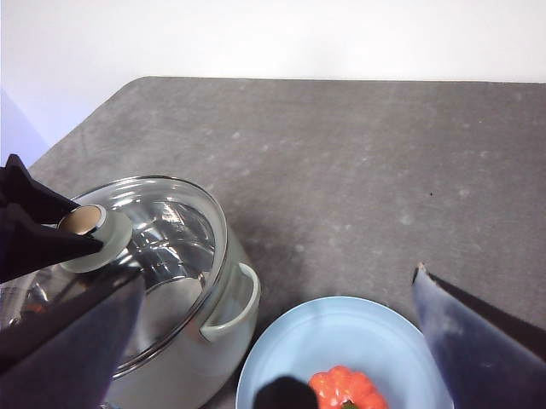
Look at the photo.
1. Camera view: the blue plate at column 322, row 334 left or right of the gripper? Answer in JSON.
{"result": "right"}
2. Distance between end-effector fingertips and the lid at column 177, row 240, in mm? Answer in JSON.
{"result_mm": 374}
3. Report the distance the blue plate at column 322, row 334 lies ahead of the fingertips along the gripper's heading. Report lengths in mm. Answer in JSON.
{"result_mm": 226}
